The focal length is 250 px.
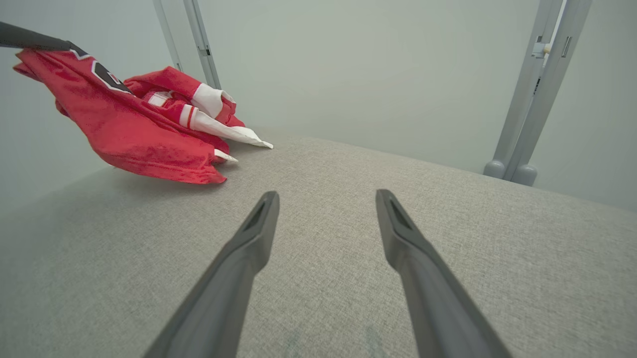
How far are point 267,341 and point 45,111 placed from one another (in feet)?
2.755

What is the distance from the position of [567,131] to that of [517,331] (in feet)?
1.794

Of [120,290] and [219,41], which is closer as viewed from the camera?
[120,290]

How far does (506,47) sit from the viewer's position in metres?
0.463

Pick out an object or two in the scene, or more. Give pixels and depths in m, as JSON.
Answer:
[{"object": "garment", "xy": [134, 129], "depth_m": 0.280}]

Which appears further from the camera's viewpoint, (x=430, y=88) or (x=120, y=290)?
(x=430, y=88)

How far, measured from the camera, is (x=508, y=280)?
0.171m

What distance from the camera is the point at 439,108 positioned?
22.78 inches

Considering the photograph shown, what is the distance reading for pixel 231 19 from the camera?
774 millimetres

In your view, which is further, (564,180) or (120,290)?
(564,180)

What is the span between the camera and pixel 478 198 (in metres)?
0.256

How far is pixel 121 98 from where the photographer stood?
0.896ft

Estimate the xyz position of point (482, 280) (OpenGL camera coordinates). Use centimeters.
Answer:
(12.0, -7.5, -17.5)

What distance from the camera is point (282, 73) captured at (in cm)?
77.1

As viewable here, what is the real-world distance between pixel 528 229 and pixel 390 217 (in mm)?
206

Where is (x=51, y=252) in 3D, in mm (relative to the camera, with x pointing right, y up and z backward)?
(-283, -79, -245)

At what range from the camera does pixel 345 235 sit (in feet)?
0.733

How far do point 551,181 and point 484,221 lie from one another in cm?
48.1
